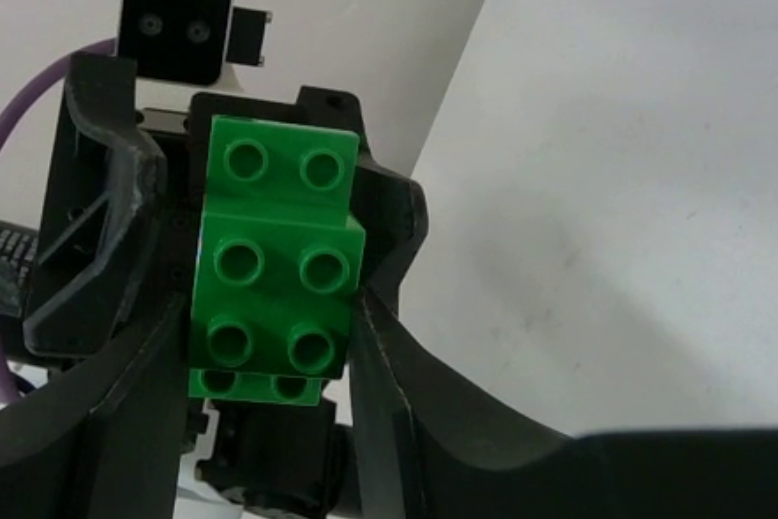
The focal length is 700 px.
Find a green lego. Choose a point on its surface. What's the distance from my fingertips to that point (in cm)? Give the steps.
Where the fingertips would meet: at (271, 303), depth ≈ 14.9 cm
Green lego: at (279, 242), depth ≈ 14.0 cm
Forward = object depth − fingertip depth = 14.0 − 14.9 = -0.9 cm
Right of the fingertips ≈ 0.2 cm
Down from the fingertips ≈ -1.3 cm
Total distance = √(forward² + right² + down²) = √((-0.9)² + 0.2² + (-1.3)²) = 1.6 cm
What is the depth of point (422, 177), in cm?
65.3
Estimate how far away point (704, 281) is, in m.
0.308
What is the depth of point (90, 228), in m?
0.185
